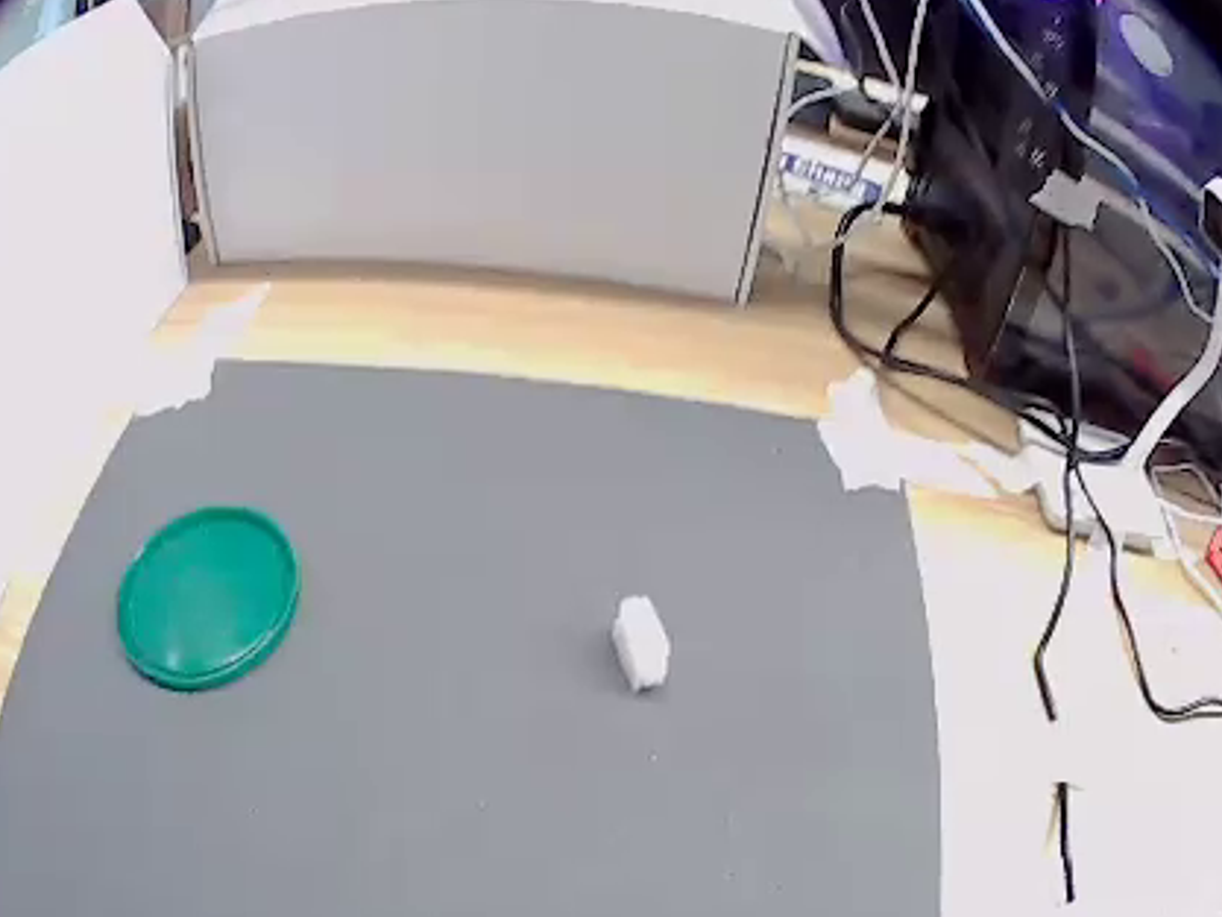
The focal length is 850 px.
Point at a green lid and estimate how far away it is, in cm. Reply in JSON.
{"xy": [209, 590], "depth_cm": 30.7}
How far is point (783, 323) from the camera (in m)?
0.44
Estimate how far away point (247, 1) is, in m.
0.30
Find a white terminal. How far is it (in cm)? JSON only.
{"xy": [640, 637], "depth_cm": 28.9}
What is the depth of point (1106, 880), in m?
0.25
